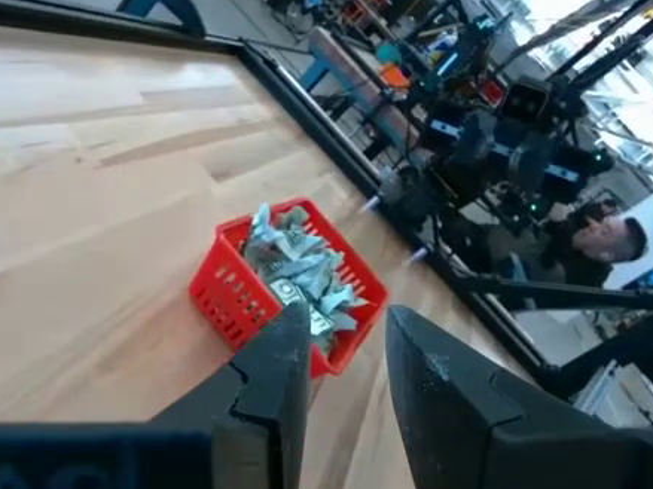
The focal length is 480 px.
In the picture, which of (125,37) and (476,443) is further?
(125,37)

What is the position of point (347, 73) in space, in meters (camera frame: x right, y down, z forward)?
(0.079, -0.668, 1.885)

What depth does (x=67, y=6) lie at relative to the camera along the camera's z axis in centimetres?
42.1

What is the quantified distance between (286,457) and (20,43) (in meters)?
0.405

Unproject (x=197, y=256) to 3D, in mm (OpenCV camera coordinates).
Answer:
(-93, 8, 343)

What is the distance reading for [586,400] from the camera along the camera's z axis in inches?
27.26

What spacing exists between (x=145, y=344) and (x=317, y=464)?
129mm

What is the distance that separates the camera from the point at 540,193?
0.558 metres

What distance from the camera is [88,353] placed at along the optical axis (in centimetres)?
23.3

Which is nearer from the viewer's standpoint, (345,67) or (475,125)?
(475,125)

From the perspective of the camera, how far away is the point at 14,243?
24.2 centimetres

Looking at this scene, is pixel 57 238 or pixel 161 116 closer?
pixel 57 238

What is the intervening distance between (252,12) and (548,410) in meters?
4.059

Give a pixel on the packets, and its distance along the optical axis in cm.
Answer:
(304, 274), 32.5 cm

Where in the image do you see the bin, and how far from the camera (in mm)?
(220, 298), 302 mm

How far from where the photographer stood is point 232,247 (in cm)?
28.9

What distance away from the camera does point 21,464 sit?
0.113ft

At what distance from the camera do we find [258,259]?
0.320 m

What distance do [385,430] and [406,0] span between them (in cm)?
374.2
